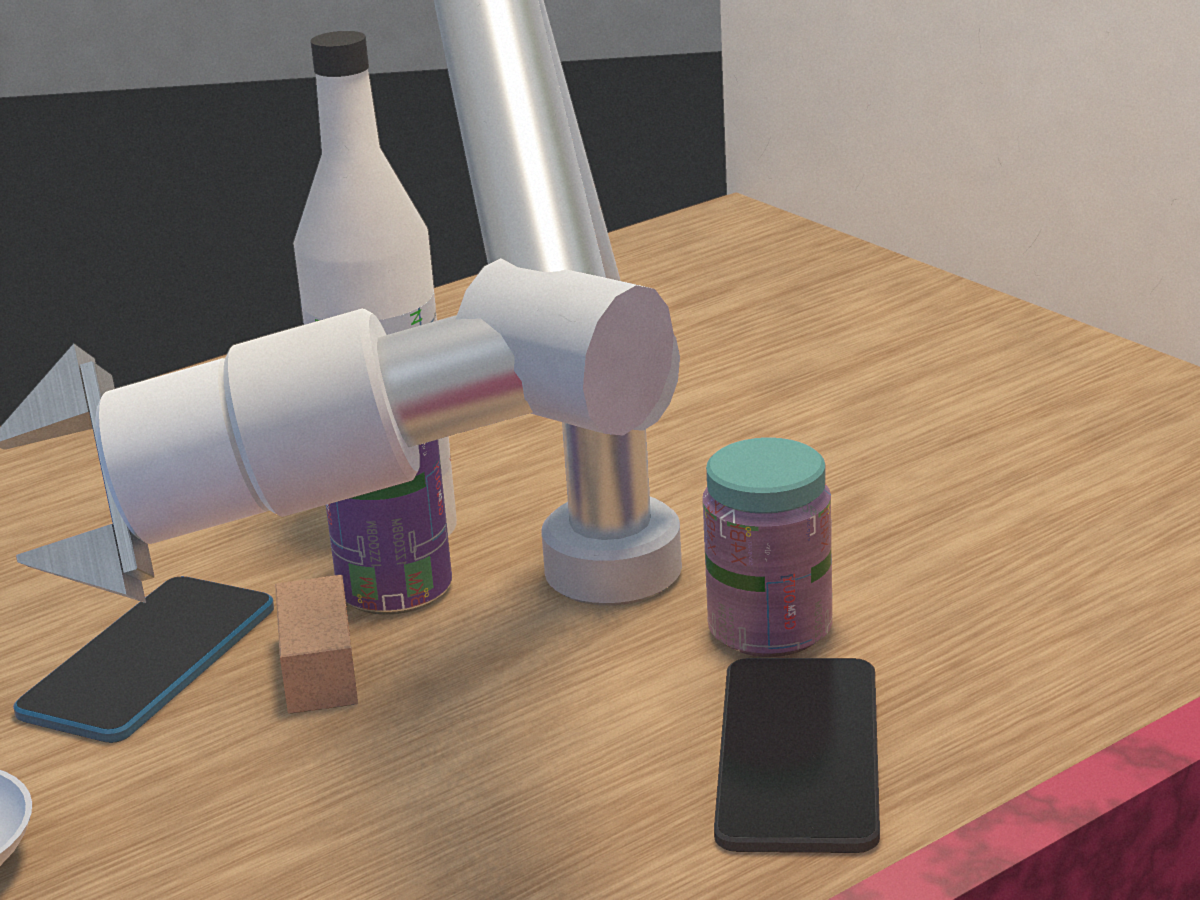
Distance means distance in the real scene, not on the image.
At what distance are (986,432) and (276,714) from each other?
504 millimetres

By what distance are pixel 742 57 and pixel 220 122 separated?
8.480 feet

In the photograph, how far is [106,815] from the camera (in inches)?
42.30

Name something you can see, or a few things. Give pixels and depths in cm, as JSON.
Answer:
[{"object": "box", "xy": [315, 644], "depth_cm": 113.8}, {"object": "phone", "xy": [798, 757], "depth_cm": 106.9}]

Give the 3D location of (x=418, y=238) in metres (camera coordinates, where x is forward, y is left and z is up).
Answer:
(1.230, 0.102, 0.118)

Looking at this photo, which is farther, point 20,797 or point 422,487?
point 422,487

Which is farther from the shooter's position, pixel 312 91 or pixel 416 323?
pixel 312 91

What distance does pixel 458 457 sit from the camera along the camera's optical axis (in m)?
1.405

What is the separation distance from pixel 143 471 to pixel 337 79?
0.399m

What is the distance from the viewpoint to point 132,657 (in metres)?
1.191

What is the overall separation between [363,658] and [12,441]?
34.3 centimetres

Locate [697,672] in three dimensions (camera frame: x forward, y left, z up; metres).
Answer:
(1.159, -0.051, -0.117)

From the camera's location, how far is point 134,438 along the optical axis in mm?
851

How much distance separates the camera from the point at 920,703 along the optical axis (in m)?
1.120

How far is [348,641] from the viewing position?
1.139m

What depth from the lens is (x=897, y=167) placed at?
164.6 cm

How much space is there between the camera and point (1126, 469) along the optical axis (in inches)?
52.60
